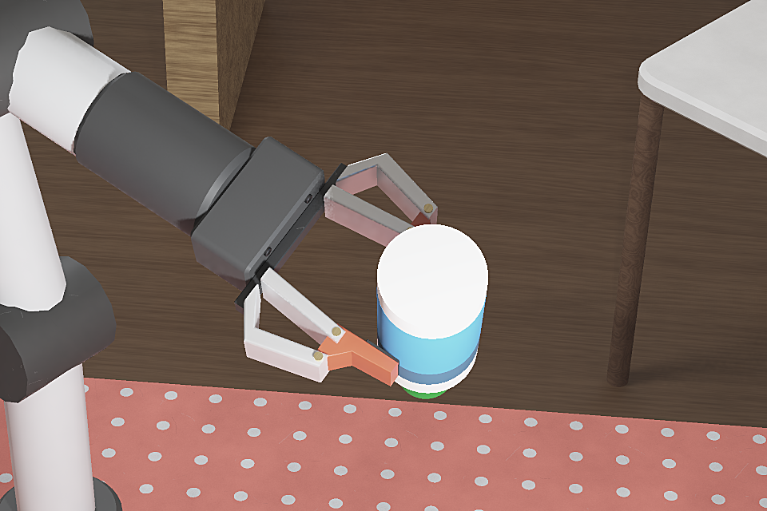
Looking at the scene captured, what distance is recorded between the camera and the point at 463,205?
2.76 metres

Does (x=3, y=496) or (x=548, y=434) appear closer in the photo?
(x=3, y=496)

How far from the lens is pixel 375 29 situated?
10.340 feet

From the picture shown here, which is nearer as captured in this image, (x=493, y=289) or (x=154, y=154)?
(x=154, y=154)

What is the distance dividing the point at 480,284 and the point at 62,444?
0.45 metres

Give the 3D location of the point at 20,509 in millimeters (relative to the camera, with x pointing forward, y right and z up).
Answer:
(1276, -241, -169)

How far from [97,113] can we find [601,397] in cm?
155.7

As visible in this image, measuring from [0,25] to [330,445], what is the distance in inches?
21.22

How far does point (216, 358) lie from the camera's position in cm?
247.2

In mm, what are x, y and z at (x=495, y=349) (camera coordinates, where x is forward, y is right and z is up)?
(2500, 146, -122)

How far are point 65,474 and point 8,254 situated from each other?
0.568ft

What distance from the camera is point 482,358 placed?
2485 millimetres

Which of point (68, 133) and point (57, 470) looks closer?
point (68, 133)

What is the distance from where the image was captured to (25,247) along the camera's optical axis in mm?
1154

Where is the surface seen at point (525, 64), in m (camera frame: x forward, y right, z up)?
(3.074, 0.226, 0.306)

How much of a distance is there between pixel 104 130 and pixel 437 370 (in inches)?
7.98

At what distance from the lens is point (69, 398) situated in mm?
1215

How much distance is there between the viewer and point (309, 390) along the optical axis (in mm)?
2427

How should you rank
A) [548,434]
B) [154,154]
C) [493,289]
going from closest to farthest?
[154,154]
[548,434]
[493,289]

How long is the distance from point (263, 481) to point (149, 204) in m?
0.46

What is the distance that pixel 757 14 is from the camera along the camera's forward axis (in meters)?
2.29

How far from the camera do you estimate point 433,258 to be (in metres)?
0.87

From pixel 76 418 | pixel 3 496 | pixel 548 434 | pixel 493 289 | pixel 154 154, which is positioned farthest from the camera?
pixel 493 289
